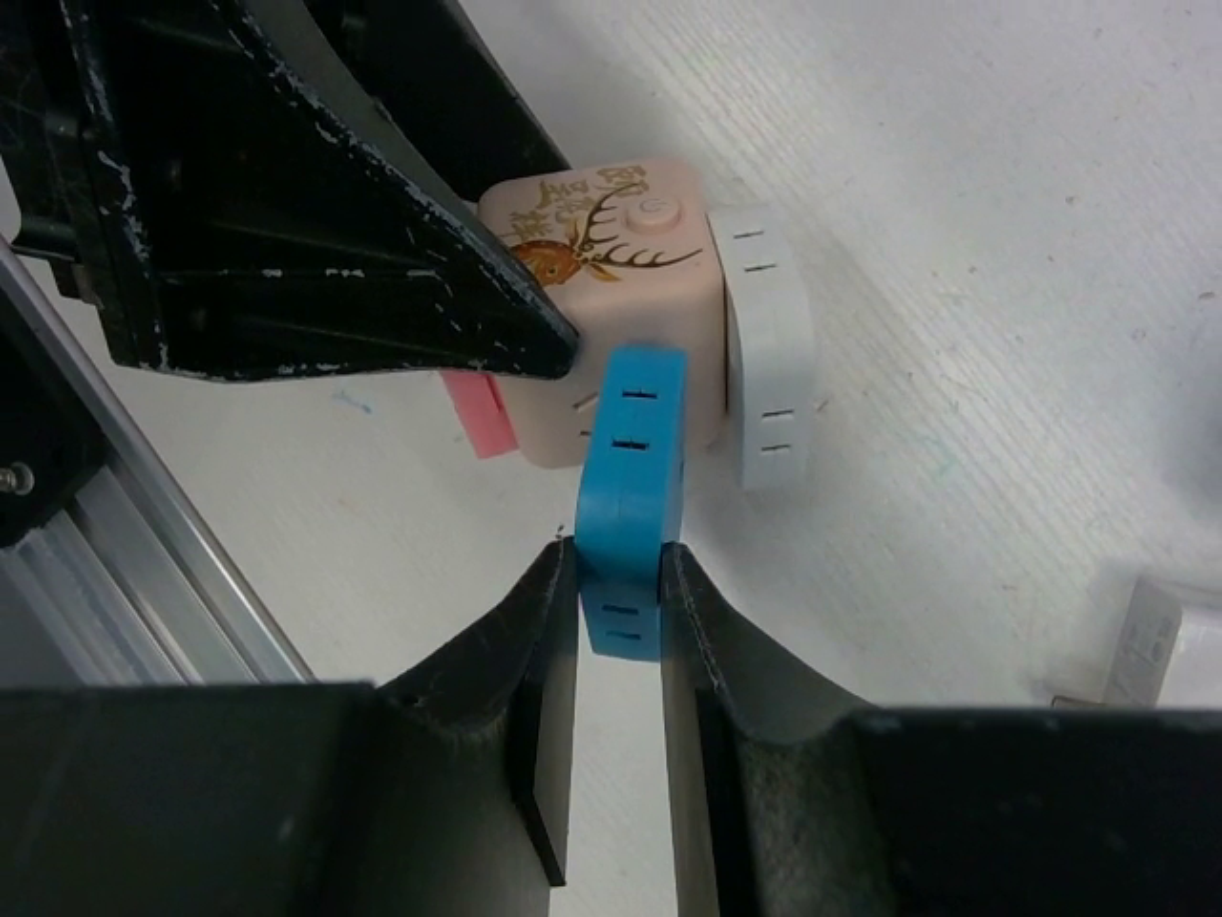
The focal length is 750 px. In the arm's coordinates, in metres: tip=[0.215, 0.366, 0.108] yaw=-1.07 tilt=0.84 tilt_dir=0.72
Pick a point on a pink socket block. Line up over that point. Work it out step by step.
Pink socket block: pixel (613, 237)
Spot straight below the gripper: (619, 560)
Error right in the image ≈ -0.007 m
Error up in the image ≈ 0.069 m
Image right, in the arm's axes = (cos(yaw), sin(yaw)) = (cos(-1.07), sin(-1.07)) = (0.480, -0.877)
Image up, in the arm's axes = (-sin(yaw), cos(yaw)) = (0.877, 0.480)
Move = error right * image right + error up * image up = -0.007 * (0.480, -0.877) + 0.069 * (0.877, 0.480) = (0.057, 0.039) m
Goal = tip + move = (0.215, 0.366) + (0.057, 0.039) = (0.272, 0.405) m
Distance to move = sqrt(0.057^2 + 0.039^2) = 0.069 m
Lined up already (within 0.02 m)? 0.069 >= 0.02, so no
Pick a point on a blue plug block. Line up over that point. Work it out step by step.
Blue plug block: pixel (631, 501)
Spot straight below the gripper: (619, 560)
Error right in the image ≈ 0.006 m
Error up in the image ≈ 0.013 m
Image right, in the arm's axes = (cos(yaw), sin(yaw)) = (cos(-1.07), sin(-1.07)) = (0.480, -0.877)
Image up, in the arm's axes = (-sin(yaw), cos(yaw)) = (0.877, 0.480)
Move = error right * image right + error up * image up = 0.006 * (0.480, -0.877) + 0.013 * (0.877, 0.480) = (0.014, 0.001) m
Goal = tip + move = (0.215, 0.366) + (0.014, 0.001) = (0.229, 0.367) m
Distance to move = sqrt(0.014^2 + 0.001^2) = 0.014 m
Lined up already (within 0.02 m)? 0.014 < 0.02, so yes
